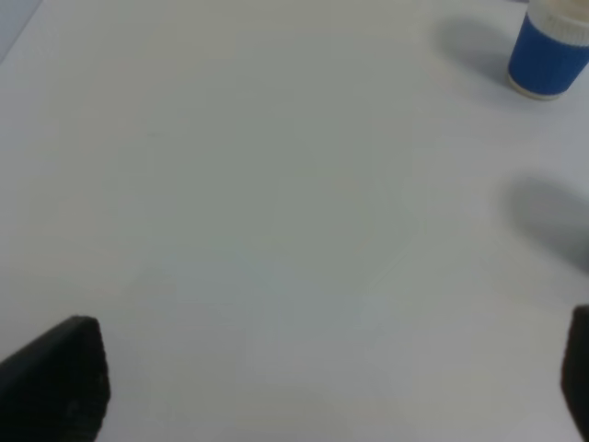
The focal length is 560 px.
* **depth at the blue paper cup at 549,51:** 0.51 m
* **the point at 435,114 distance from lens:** 0.55 m
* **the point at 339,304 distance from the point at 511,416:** 0.13 m
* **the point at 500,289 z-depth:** 0.42 m
